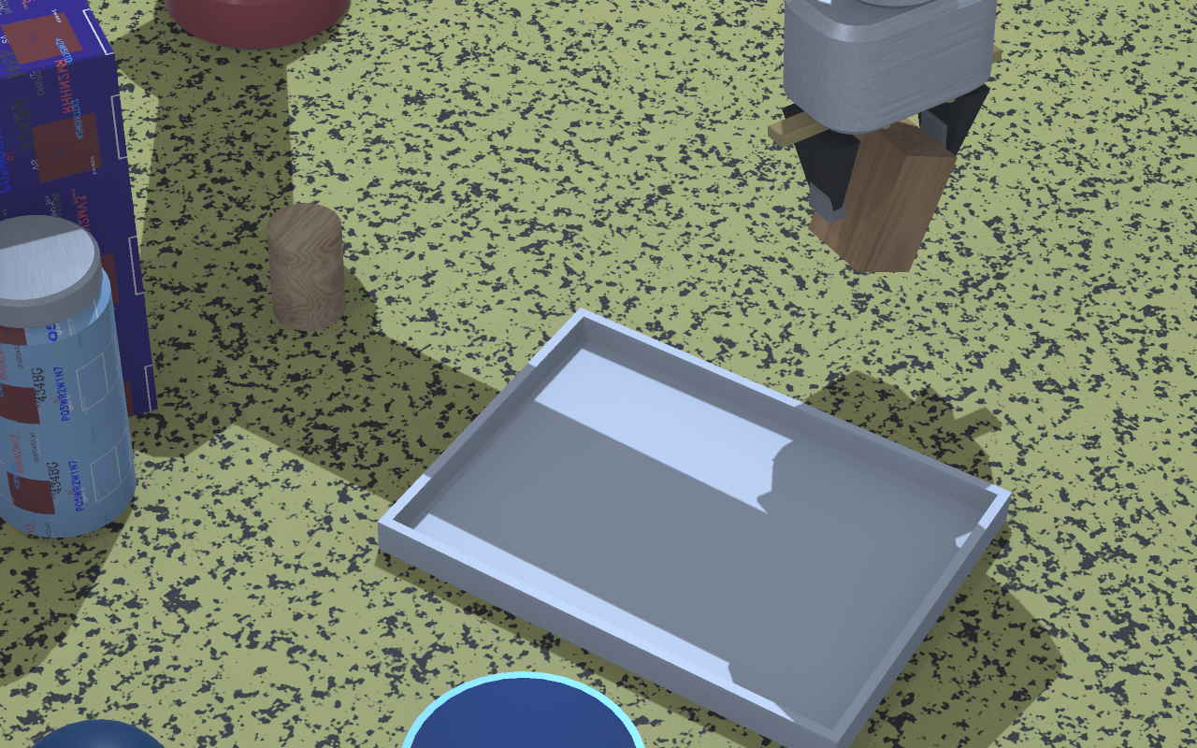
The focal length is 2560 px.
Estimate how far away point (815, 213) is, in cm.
113.5
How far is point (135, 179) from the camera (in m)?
1.26
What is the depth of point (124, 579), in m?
1.07
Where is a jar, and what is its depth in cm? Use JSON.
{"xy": [60, 383], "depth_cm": 102.0}
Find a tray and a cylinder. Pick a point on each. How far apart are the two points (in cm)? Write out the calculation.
Tray: pixel (699, 531), depth ≈ 109.5 cm
Cylinder: pixel (306, 266), depth ≈ 115.9 cm
Offset across the image ≈ 21.1 cm
Depth offset = 115.9 − 109.5 = 6.4 cm
Total distance = √(offset across the image² + depth offset²) = √(21.1² + 6.4²) = 22.0 cm
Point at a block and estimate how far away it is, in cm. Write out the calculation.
Position in the image: (888, 199)
Edges: (850, 264), (919, 127)
Size in the image = √((919 − 850)² + (264 − 127)²) = 153 px
Real size ≈ 6.7 cm
Depth = focal length × real size ÷ size in the image = 2560 × 6.7 ÷ 153 = 112.1 cm
